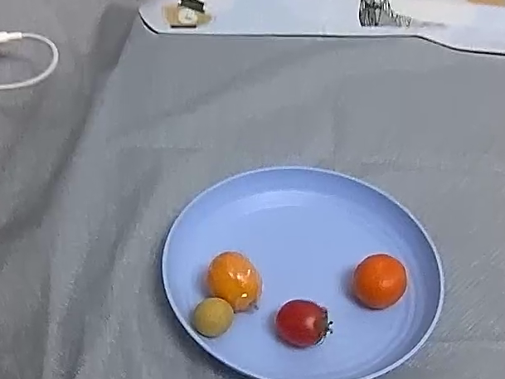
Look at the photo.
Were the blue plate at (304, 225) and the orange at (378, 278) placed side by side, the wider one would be the blue plate.
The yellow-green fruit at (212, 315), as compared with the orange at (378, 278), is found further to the left in the image.
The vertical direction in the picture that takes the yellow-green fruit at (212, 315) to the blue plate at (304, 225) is up.
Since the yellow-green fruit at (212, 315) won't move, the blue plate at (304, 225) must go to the left in the image to meet it.
